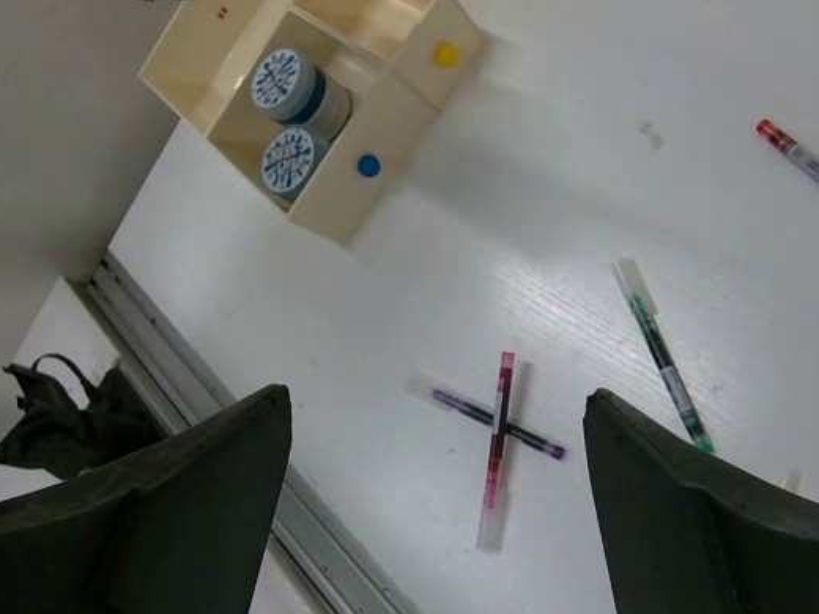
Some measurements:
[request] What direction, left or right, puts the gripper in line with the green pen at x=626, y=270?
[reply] right
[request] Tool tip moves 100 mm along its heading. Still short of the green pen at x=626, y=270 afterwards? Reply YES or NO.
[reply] YES
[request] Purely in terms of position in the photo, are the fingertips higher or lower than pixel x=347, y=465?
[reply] higher
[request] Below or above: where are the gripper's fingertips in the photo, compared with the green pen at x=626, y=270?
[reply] below
